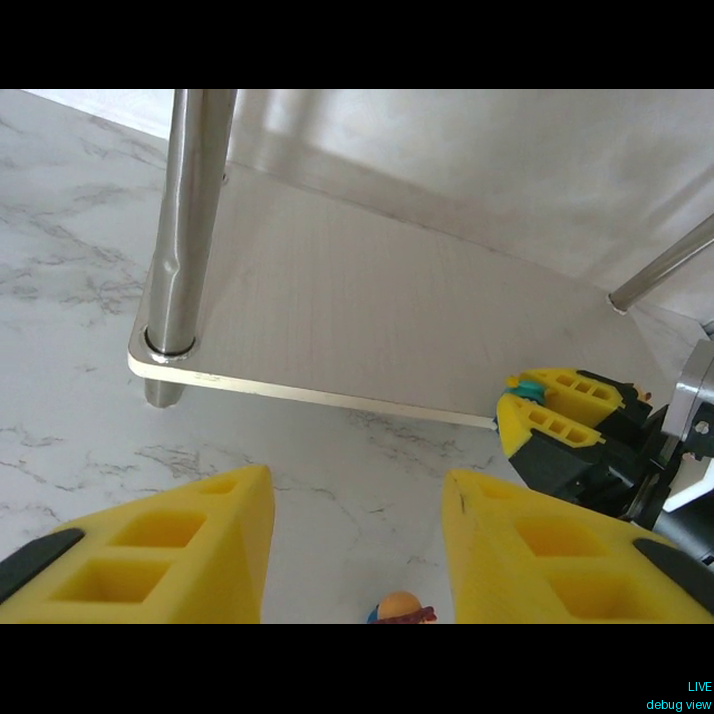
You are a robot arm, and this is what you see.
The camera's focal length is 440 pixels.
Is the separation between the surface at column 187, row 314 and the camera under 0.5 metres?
Yes

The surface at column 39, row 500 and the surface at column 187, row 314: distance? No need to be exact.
Around 0.13 metres

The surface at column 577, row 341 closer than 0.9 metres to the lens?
Yes

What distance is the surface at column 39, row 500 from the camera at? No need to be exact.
Around 0.24 metres

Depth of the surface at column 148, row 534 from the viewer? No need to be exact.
Around 0.07 metres

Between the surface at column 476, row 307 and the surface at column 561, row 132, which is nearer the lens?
The surface at column 476, row 307

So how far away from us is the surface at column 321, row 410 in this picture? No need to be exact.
Around 0.34 metres

